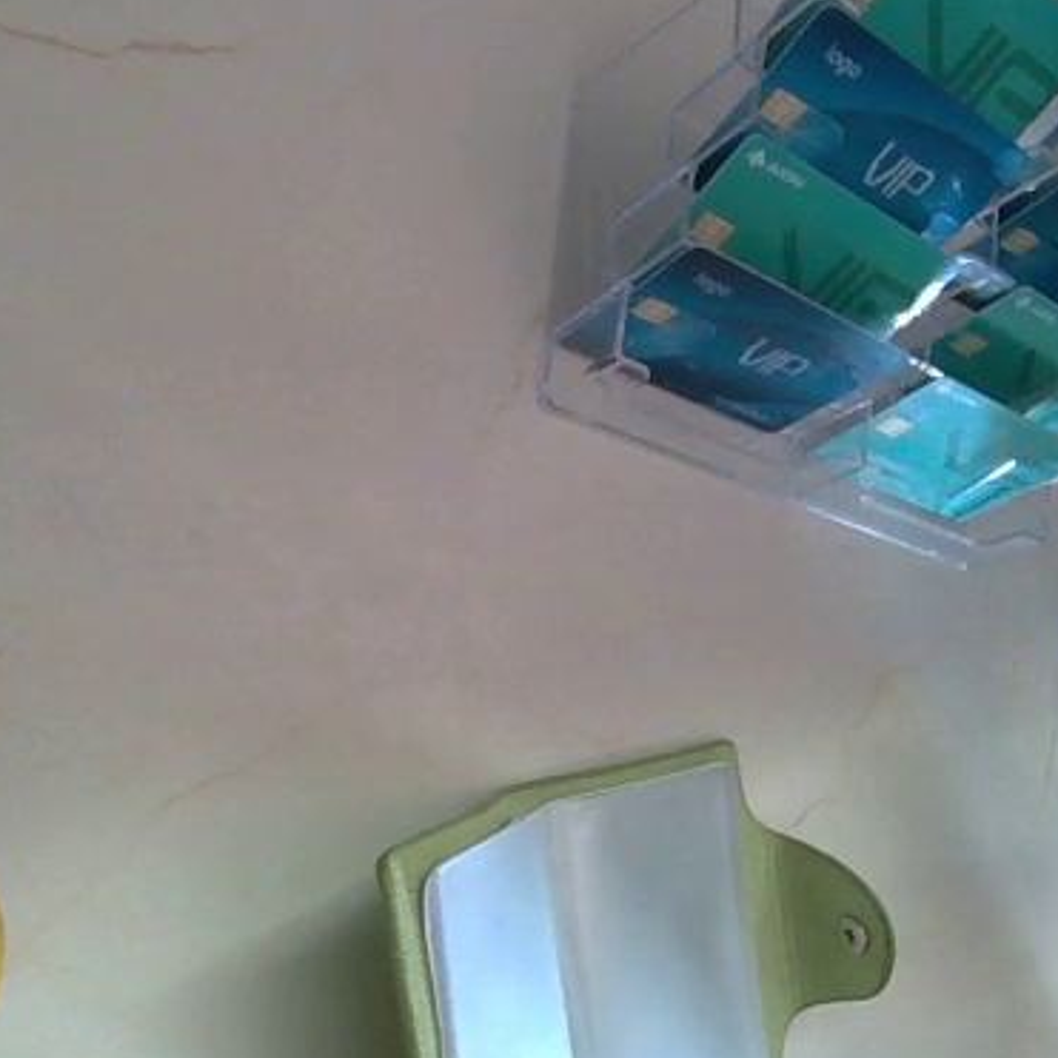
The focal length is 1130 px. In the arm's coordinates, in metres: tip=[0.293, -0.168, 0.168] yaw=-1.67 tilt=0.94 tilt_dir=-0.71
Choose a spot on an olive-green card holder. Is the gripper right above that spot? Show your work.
Olive-green card holder: at (620, 971)
Where the gripper would land: (51, 842)
Error right in the image ≈ 0.136 m
Error up in the image ≈ -0.033 m
Image right, in the arm's axes = (cos(yaw), sin(yaw)) = (cos(-1.67), sin(-1.67)) = (-0.099, -0.995)
Image up, in the arm's axes = (-sin(yaw), cos(yaw)) = (0.995, -0.099)
Move = error right · image right + error up · image up = 0.136 · (-0.099, -0.995) + (-0.033) · (0.995, -0.099) = (-0.046, -0.132) m
Goal = tip + move = (0.293, -0.168) + (-0.046, -0.132) = (0.247, -0.300) m
Length of the move = √((-0.046)² + (-0.132)²) = 0.140 m
Lined up (within 0.02 m)? 0.140 ≥ 0.02, so no
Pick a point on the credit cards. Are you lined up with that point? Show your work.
Credit cards: at (876, 223)
Where the gripper would land: (51, 842)
Error right in the image ≈ 0.164 m
Error up in the image ≈ 0.148 m
Image right, in the arm's axes = (cos(yaw), sin(yaw)) = (cos(-1.67), sin(-1.67)) = (-0.099, -0.995)
Image up, in the arm's axes = (-sin(yaw), cos(yaw)) = (0.995, -0.099)
Move = error right · image right + error up · image up = 0.164 · (-0.099, -0.995) + 0.148 · (0.995, -0.099) = (0.131, -0.178) m
Goal = tip + move = (0.293, -0.168) + (0.131, -0.178) = (0.424, -0.346) m
Length of the move = √(0.131² + (-0.178)²) = 0.221 m
Lined up (within 0.02 m)? 0.221 ≥ 0.02, so no
